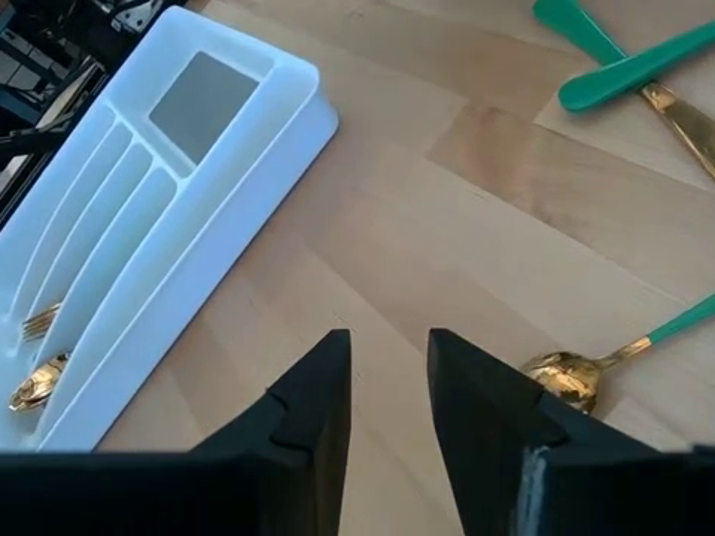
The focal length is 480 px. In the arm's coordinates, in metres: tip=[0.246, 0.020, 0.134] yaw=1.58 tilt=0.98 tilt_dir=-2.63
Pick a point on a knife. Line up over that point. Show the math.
Knife: pixel (709, 145)
Where the gripper would land: (562, 426)
Error right in the picture ~ 0.087 m
Error up in the picture ~ 0.118 m
Picture right, in the arm's axes = (cos(yaw), sin(yaw)) = (cos(1.58), sin(1.58)) = (-0.009, 1.000)
Picture up, in the arm's axes = (-sin(yaw), cos(yaw)) = (-1.000, -0.009)
Move = error right * picture right + error up * picture up = 0.087 * (-0.009, 1.000) + 0.118 * (-1.000, -0.009) = (-0.119, 0.086) m
Goal = tip + move = (0.246, 0.020) + (-0.119, 0.086) = (0.127, 0.106) m
Length of the move = sqrt((-0.119)**2 + 0.086**2) = 0.147 m
Lined up already (within 0.02 m)? 0.147 >= 0.02, so no
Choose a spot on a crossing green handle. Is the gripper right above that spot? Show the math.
Crossing green handle: pixel (657, 51)
Where the gripper would land: (562, 426)
Error right in the picture ~ 0.081 m
Error up in the picture ~ 0.176 m
Picture right, in the arm's axes = (cos(yaw), sin(yaw)) = (cos(1.58), sin(1.58)) = (-0.009, 1.000)
Picture up, in the arm's axes = (-sin(yaw), cos(yaw)) = (-1.000, -0.009)
Move = error right * picture right + error up * picture up = 0.081 * (-0.009, 1.000) + 0.176 * (-1.000, -0.009) = (-0.177, 0.079) m
Goal = tip + move = (0.246, 0.020) + (-0.177, 0.079) = (0.069, 0.099) m
Length of the move = sqrt((-0.177)**2 + 0.079**2) = 0.194 m
Lined up (within 0.02 m)? 0.194 >= 0.02, so no
